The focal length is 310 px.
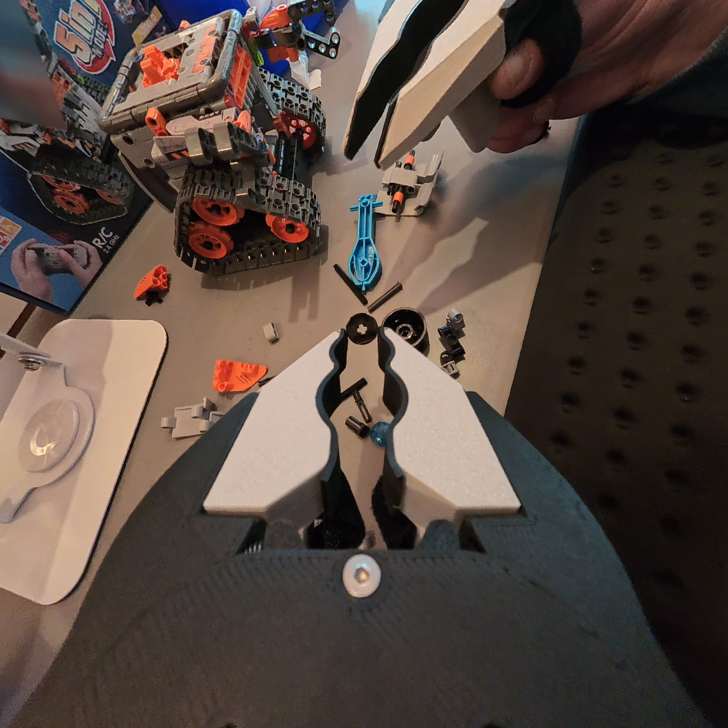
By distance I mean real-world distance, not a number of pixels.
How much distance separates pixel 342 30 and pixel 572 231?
0.403 meters

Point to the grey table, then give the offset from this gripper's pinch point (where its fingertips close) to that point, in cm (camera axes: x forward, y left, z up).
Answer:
[453, 256], offset (7.9, -6.7, 6.6)

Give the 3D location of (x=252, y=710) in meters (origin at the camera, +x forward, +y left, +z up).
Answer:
(0.037, 0.014, -0.042)

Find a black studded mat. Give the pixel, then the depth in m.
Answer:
[630,354], 0.160 m

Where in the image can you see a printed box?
(59, 157)

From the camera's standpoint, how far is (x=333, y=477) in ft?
0.240

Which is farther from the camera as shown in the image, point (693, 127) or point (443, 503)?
point (693, 127)

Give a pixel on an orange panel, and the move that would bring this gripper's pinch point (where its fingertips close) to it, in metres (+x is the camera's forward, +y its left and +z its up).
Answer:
(236, 374), offset (0.092, 0.102, -0.024)

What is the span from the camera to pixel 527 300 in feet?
0.672

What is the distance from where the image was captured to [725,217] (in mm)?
170

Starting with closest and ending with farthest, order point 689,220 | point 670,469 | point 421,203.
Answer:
1. point 670,469
2. point 689,220
3. point 421,203

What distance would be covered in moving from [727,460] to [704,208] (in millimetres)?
141

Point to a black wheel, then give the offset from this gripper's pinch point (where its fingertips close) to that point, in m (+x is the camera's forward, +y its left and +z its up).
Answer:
(405,327), offset (0.056, -0.028, 0.010)

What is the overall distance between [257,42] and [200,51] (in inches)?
2.19

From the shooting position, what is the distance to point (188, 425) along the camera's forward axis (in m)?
0.238

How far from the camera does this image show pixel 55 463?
25.2cm

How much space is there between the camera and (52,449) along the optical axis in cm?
25.6

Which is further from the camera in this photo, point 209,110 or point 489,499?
point 209,110

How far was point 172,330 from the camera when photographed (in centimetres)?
28.2

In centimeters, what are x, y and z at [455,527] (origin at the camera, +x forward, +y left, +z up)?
(6.2, -1.9, -3.3)

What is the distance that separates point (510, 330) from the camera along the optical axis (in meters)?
0.201

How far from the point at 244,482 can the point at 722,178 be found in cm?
29.2
